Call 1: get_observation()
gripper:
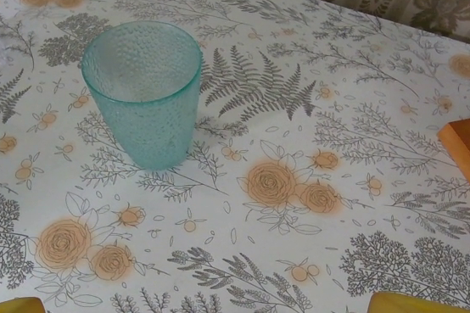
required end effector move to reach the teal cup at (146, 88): left: 4.4 centimeters, up: 3.1 centimeters, forward: 19.6 centimeters
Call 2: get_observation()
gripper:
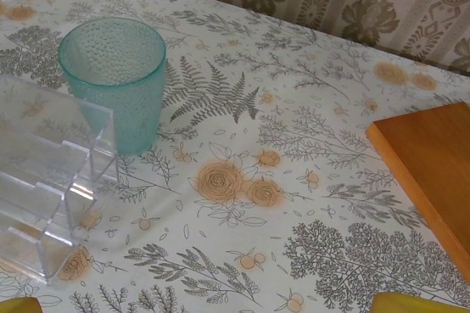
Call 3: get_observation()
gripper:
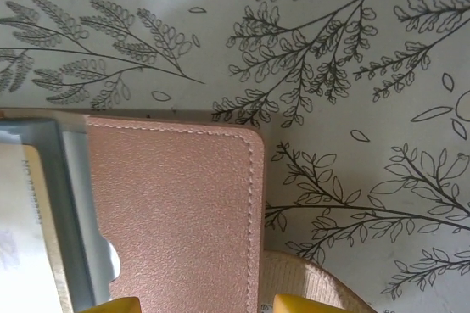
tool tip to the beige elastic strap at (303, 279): 3.9 centimeters
